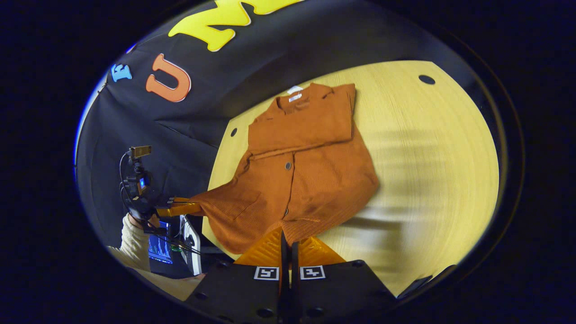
Seen from the camera, of point (172, 150) and point (298, 102) the further one is point (172, 150).
In this image, the depth of point (324, 260) is roughly 3in.
Judging by eye, point (248, 188) is 17in from the camera.
The estimated depth of point (324, 119) from the camera is 13in.
Point (301, 111) appears at a camera distance of 16in.
The distance between the lens and point (394, 96) is 10in.
The real-world distance between point (301, 111) and point (324, 119) is approximately 5in.
